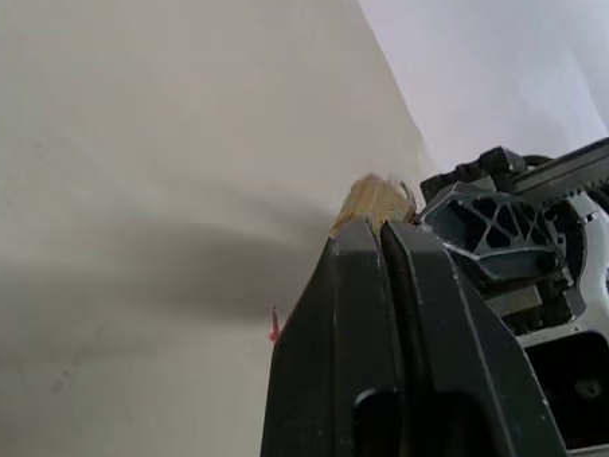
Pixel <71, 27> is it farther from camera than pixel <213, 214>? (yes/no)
No

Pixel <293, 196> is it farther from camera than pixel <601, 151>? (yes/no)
Yes

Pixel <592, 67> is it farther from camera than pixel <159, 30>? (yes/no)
Yes

